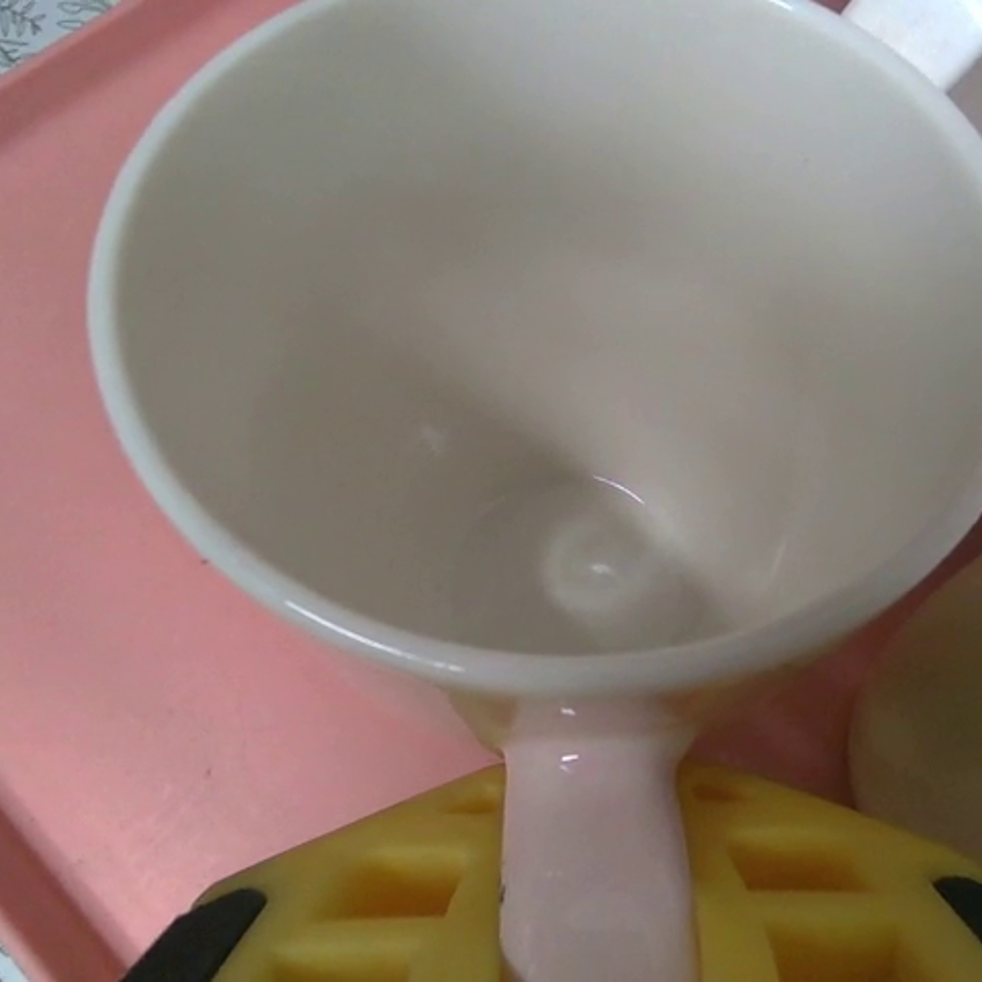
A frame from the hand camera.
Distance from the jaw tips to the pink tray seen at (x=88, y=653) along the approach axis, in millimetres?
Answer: Roughly 57 mm.
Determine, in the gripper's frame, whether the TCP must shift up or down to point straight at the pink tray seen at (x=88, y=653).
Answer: Go down.
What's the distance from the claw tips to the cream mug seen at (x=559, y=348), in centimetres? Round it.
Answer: 7 cm from the fingertips.
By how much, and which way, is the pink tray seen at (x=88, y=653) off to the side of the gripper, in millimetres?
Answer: 97 mm left, more or less.
